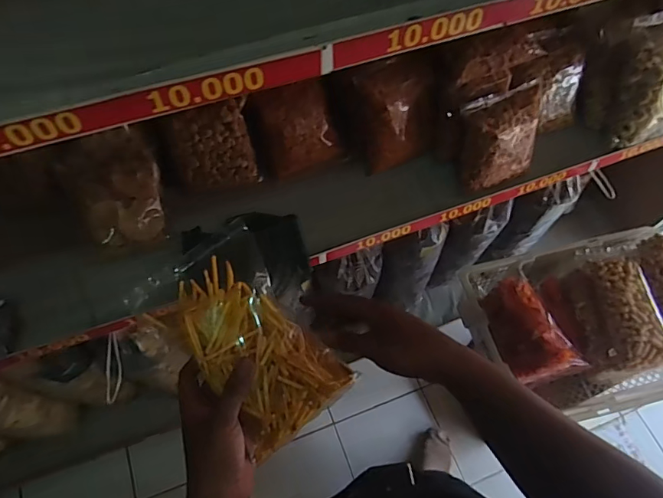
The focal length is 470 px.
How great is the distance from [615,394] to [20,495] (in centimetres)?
157.8

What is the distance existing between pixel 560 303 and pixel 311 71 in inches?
34.77

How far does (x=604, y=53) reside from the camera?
0.75 metres

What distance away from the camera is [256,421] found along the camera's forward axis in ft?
1.53

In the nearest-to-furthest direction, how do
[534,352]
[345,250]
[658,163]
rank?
[345,250] < [534,352] < [658,163]

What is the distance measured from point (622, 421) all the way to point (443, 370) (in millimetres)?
1289

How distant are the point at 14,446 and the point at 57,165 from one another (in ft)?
2.82

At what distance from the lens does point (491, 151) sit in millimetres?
674

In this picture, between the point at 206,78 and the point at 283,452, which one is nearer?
the point at 206,78

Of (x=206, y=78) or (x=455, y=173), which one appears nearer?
(x=206, y=78)

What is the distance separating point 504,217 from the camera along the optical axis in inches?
41.51

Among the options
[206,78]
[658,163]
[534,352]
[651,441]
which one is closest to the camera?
[206,78]

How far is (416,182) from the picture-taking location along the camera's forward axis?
745 mm

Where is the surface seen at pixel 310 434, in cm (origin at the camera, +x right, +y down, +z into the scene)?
(-6.3, 55.3, 139.2)

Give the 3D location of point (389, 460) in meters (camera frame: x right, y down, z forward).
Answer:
(0.172, 0.628, 1.390)

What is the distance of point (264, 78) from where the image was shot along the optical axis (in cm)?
37.2

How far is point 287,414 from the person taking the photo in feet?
1.54

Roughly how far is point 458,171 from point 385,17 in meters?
0.37

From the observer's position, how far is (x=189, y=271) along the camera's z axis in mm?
493

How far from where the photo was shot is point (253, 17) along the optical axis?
1.521ft

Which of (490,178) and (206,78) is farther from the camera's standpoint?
(490,178)

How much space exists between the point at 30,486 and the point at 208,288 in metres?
1.27

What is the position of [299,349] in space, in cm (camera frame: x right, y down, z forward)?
(-3.3, 10.4, 48.1)
